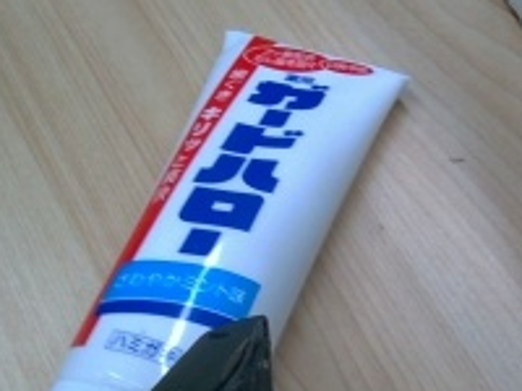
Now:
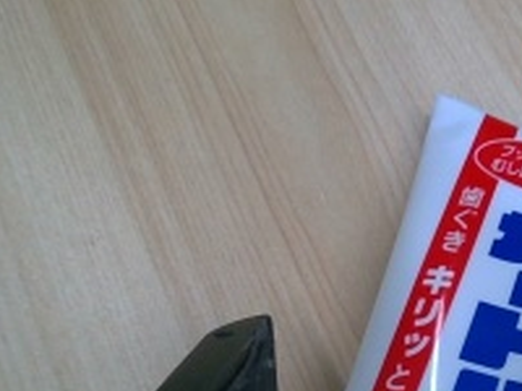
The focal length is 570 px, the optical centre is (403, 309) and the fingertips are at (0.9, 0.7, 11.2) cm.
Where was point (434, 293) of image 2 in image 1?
[207, 119]
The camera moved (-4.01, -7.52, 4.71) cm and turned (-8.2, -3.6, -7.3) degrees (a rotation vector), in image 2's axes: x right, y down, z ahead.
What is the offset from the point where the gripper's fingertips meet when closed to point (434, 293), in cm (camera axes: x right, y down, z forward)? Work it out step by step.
In image 1: (207, 119)
Lens distortion: small
With the camera's turn undone = (207, 119) rotated by (8.2, 3.6, 7.3) degrees = (267, 5)
Shift in y = 5 - 293 = -288 px
Pixels from centre = 5 - 309 = -304 px
Depth = (focal length * move down - pixels from centre * move ahead) / shift = (570 * (-7.52) - (-304) * 4.71) / (-288) = (-4286.4 - (-1431.84)) / (-288) = -2854.56 / (-288) = 9.9 cm
Right of the camera = (x - centre x) * depth / focal length = (434 - 403) * 9.9 / 570 = 0.5 cm
Down from the camera = (y - centre y) * depth / focal length = (293 - 309) * 9.9 / 570 = -0.3 cm
Offset = (right, down, depth) - fingertips = (0.5, -0.3, 9.9) - (0.9, 0.7, 11.2) = (-0.4, -1.0, -1.3) cm
Between the fingers? maybe
